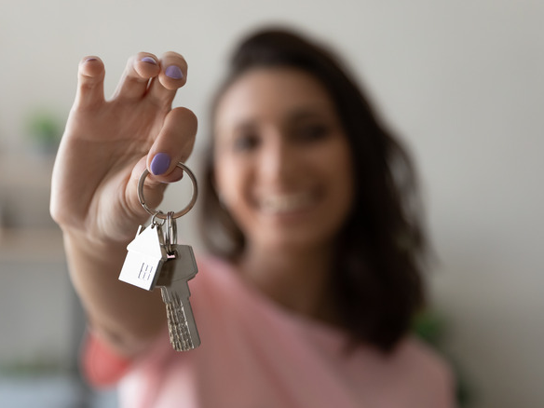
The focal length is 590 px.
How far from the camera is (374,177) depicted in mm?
1006

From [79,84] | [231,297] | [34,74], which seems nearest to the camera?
[79,84]

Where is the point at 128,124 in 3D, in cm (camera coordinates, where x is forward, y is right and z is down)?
(32, -8, -4)

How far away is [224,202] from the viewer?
1086 millimetres

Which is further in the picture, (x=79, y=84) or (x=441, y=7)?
(x=441, y=7)

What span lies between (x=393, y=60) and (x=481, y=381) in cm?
119

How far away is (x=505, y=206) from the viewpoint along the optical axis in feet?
6.77

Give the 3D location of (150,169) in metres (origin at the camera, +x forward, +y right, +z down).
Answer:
(0.27, -0.06, -0.02)

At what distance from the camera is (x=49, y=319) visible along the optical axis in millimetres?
2358

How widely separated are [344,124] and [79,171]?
678mm

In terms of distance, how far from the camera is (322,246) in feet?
3.44

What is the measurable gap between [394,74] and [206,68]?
0.68 metres

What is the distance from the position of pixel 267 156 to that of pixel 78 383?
1.52m

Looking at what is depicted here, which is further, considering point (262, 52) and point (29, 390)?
point (29, 390)

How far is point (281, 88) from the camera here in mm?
886

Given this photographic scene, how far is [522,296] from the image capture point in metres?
2.08

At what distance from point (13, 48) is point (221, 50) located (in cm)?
80

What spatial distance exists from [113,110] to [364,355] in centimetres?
79

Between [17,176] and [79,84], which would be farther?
[17,176]

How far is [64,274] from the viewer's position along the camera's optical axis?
235 cm

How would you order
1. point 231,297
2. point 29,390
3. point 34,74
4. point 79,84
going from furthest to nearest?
point 34,74, point 29,390, point 231,297, point 79,84

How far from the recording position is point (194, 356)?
2.57 feet

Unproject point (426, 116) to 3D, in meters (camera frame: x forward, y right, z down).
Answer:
(2.10, 0.54, -0.31)
